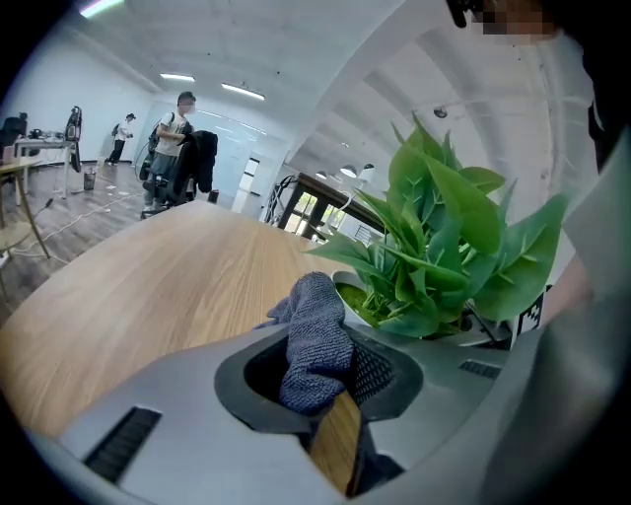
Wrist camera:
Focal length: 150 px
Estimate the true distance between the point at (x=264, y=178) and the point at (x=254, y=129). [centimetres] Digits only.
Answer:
194.4
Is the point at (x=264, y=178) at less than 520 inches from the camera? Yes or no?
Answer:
yes
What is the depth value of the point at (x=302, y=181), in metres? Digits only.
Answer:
0.679
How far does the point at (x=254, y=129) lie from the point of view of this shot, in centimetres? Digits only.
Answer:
354.2
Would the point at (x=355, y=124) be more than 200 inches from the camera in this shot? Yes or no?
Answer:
no
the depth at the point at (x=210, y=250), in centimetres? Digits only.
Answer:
25.3
